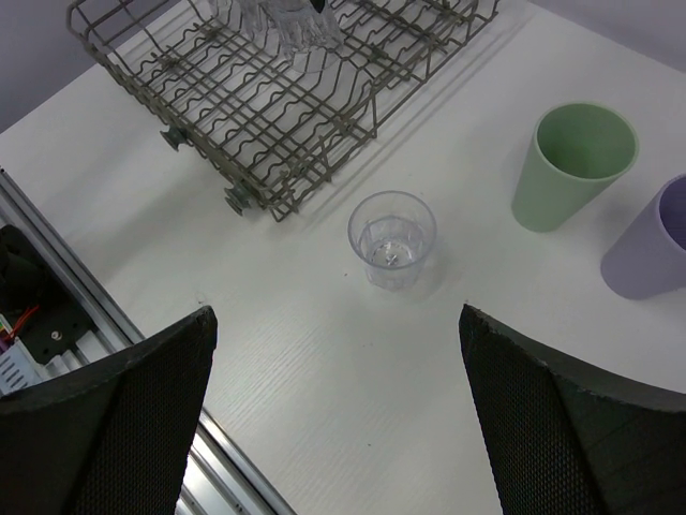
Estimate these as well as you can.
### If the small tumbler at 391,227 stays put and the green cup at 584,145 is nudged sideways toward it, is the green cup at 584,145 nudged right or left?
left

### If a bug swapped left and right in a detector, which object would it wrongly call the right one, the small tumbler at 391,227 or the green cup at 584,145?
the small tumbler

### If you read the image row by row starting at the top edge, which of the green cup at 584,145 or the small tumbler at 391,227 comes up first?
the green cup

